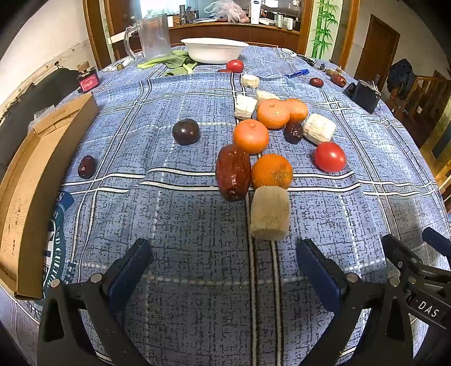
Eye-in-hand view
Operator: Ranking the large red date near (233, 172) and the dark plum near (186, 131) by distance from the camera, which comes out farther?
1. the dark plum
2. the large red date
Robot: 1. the dark plum
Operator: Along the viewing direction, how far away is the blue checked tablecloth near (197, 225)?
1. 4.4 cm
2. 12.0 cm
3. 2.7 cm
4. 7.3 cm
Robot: 2. 12.0 cm
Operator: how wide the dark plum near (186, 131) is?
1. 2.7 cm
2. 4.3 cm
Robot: 1. 2.7 cm
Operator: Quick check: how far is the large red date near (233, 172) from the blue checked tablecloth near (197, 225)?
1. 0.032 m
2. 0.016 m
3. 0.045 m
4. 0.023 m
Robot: 3. 0.045 m
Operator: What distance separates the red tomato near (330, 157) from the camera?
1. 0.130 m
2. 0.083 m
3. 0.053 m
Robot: 1. 0.130 m
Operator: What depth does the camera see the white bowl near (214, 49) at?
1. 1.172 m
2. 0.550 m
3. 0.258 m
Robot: 3. 0.258 m
